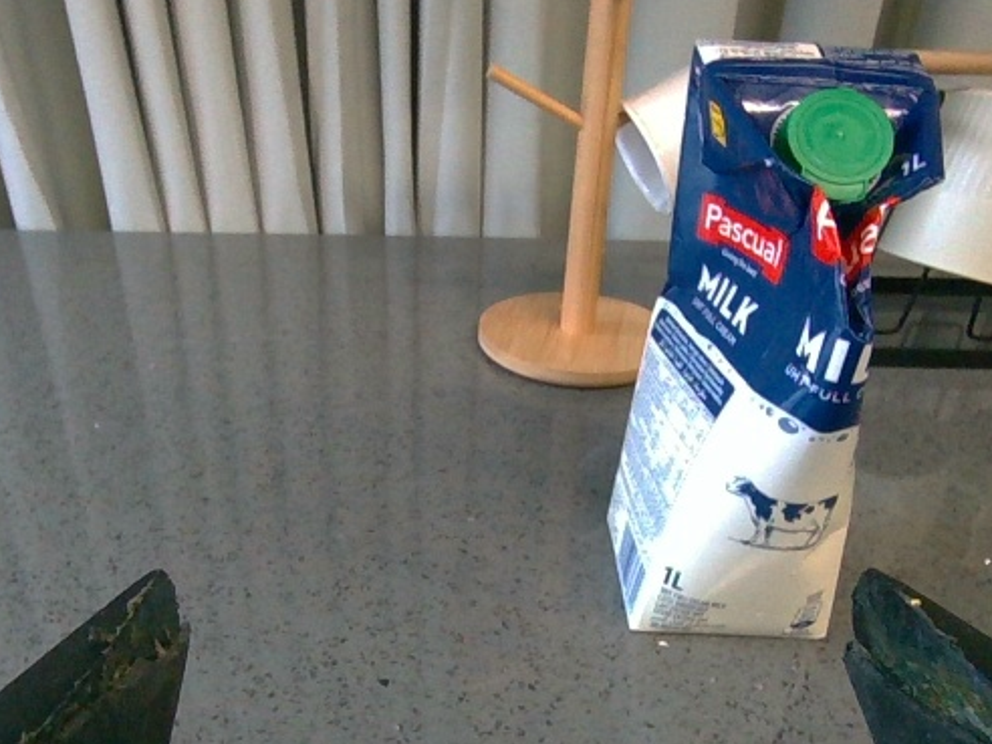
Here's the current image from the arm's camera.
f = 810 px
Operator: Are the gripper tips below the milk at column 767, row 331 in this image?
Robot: Yes.
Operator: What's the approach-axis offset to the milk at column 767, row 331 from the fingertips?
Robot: Approx. 0.142 m.
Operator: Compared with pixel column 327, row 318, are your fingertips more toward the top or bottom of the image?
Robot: The fingertips are nearer the bottom of the image than pixel column 327, row 318.
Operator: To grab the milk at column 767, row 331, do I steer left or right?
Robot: Hmm, right.
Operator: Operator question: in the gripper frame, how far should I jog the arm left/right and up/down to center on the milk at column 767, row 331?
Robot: Move 0.092 m right and 0.030 m down.
